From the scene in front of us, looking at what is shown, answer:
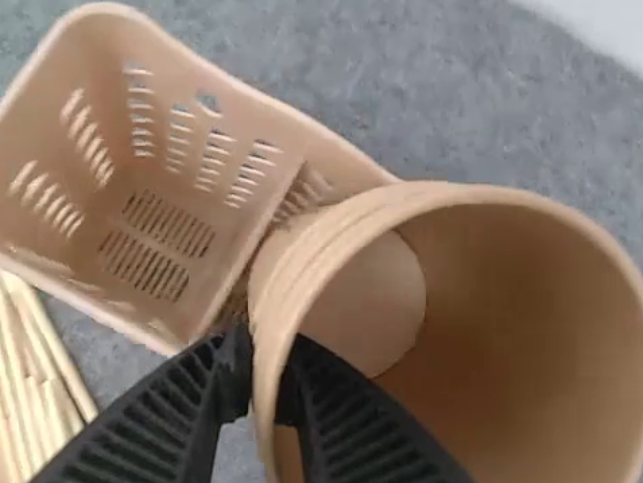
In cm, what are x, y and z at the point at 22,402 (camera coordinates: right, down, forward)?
(-13.9, 7.5, 28.0)

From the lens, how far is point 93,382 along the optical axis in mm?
292

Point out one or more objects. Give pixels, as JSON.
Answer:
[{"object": "basket", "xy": [28, 153]}]

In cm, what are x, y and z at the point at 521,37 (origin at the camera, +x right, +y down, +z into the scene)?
(12.8, -13.1, 39.6)

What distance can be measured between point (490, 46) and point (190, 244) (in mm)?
229

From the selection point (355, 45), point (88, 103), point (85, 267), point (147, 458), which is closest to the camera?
point (147, 458)

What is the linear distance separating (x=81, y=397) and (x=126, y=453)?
218 millimetres

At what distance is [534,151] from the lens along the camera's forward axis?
0.384 m

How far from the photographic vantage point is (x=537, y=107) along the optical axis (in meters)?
0.390

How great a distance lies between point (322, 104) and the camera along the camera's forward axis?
1.147 ft

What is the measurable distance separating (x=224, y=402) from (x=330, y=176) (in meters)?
0.107

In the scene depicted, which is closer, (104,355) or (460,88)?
(104,355)

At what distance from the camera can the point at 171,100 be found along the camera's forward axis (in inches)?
8.17

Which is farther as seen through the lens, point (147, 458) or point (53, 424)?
point (53, 424)

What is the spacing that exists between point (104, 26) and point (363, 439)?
135mm

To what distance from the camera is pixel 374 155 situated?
0.353m

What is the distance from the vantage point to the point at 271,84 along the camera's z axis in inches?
13.49

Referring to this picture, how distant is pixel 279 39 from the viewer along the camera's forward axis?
1.144 ft
